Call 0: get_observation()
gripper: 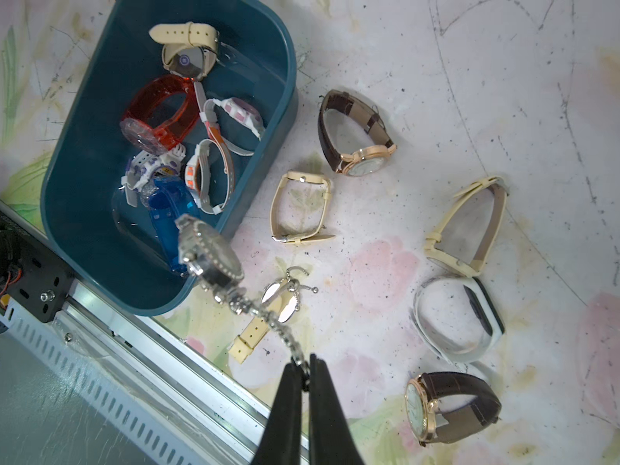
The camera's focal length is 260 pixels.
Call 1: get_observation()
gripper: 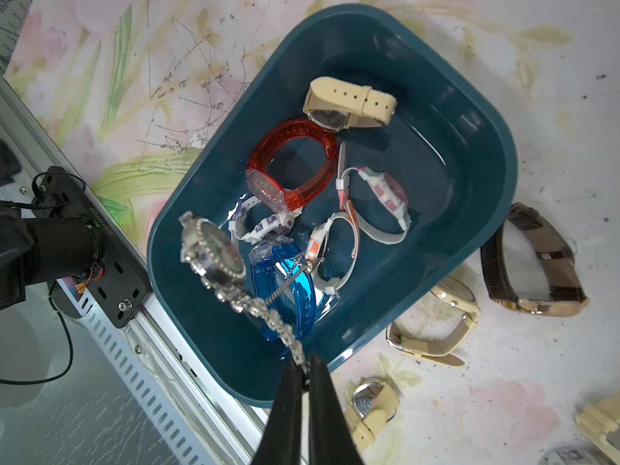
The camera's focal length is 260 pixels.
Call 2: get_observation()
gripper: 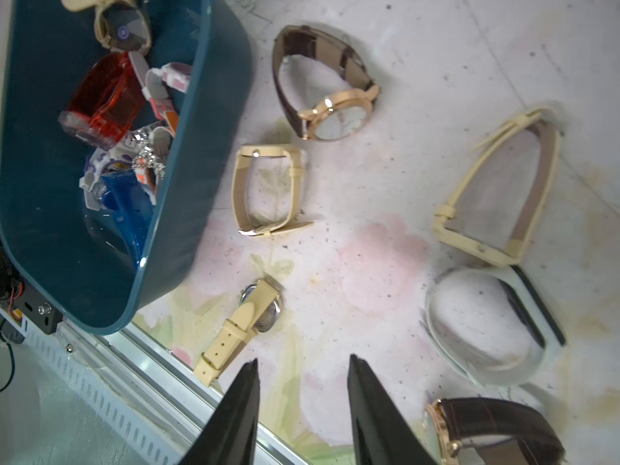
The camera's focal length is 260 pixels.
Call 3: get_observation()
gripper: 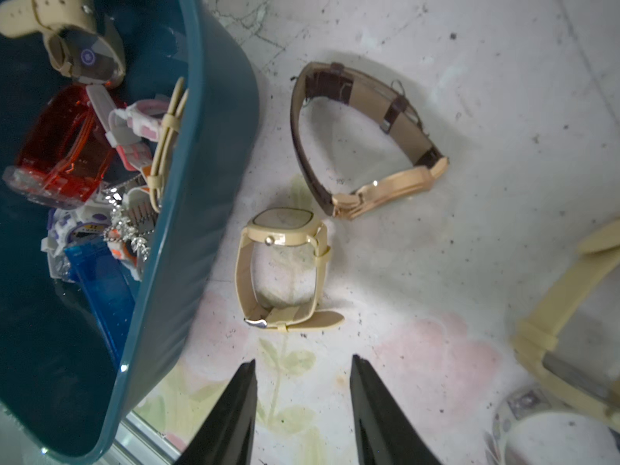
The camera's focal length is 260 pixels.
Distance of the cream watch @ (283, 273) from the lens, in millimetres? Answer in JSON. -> {"value_mm": 158}
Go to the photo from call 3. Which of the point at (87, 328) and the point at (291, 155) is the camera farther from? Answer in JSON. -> {"value": "point at (87, 328)"}
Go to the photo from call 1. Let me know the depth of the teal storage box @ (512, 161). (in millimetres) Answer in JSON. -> {"value_mm": 137}
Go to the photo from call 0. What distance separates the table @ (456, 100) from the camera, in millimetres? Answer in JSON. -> {"value_mm": 221}
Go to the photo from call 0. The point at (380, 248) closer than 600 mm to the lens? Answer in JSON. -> {"value": true}
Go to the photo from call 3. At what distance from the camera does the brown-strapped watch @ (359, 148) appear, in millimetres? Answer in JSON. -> {"value_mm": 133}
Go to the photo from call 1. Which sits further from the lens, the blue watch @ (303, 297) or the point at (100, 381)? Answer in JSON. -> {"value": "point at (100, 381)"}
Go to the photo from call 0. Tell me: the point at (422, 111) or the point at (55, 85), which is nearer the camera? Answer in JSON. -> {"value": "point at (422, 111)"}
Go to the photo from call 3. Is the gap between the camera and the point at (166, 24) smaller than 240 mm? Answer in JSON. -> {"value": true}
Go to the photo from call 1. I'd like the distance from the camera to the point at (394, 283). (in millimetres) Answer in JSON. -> {"value_mm": 185}
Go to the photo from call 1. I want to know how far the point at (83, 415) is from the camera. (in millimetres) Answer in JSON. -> {"value_mm": 329}
